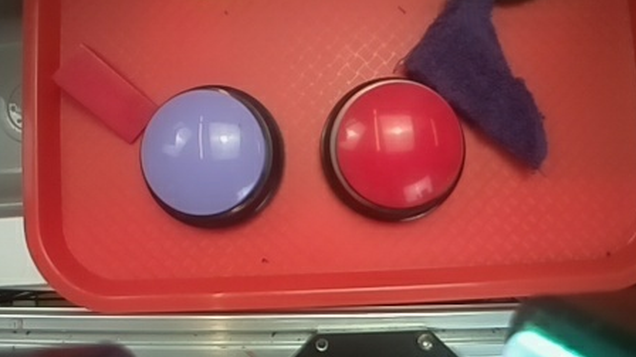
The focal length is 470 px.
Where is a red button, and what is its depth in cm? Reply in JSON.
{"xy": [395, 145], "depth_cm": 26.5}
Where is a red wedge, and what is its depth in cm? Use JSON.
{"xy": [107, 94], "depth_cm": 28.5}
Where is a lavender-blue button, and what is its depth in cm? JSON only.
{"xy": [207, 153], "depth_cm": 26.1}
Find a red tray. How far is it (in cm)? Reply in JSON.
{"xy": [328, 269], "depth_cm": 29.1}
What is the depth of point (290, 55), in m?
0.295
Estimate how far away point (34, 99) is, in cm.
28.2
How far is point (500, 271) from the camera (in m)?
0.289
